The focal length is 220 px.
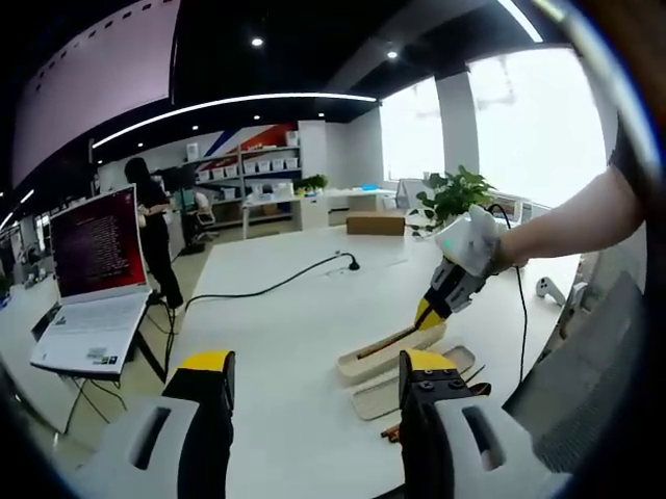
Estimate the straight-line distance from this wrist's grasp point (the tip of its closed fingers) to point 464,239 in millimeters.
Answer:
204

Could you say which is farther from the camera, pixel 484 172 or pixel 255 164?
pixel 255 164

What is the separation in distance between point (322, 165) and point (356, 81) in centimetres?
278.3

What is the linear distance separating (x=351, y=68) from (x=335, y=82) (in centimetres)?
69.9

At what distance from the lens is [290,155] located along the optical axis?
565.6 cm

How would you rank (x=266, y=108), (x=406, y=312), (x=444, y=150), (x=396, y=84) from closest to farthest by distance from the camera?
(x=406, y=312)
(x=444, y=150)
(x=396, y=84)
(x=266, y=108)

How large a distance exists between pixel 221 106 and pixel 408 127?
4448 mm

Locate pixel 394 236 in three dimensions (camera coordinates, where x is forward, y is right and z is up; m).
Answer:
(1.082, 0.345, 0.083)

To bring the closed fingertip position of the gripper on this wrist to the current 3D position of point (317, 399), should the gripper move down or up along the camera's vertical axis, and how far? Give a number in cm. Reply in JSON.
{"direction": "down", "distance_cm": 17.6}

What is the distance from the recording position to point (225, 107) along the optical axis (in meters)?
4.26

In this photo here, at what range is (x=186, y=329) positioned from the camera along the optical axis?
0.44 metres

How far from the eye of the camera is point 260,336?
1.433 ft

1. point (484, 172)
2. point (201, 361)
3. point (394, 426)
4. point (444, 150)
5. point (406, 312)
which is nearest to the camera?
point (201, 361)

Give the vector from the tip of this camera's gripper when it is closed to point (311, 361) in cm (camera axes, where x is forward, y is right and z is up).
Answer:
(24.3, -2.5, -14.7)

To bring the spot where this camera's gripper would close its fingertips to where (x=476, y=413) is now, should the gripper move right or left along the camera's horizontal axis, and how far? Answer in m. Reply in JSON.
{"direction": "right", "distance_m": 0.052}

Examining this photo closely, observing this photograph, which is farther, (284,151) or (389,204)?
(284,151)

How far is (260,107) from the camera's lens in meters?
4.72

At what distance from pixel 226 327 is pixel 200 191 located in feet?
19.69

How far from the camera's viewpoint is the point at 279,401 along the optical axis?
11.05 inches

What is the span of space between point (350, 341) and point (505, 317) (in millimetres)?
395

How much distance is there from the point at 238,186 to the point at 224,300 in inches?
218.52

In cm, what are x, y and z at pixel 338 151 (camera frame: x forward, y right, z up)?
(604.1, 34.6, 301.0)

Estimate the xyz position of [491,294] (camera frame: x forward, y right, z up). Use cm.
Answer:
(49.5, 47.3, -12.0)

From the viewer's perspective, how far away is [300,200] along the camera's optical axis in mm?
3172

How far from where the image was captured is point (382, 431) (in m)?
0.22

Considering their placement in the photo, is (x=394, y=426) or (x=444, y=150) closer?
(x=394, y=426)

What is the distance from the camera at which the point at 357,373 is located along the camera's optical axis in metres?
0.32
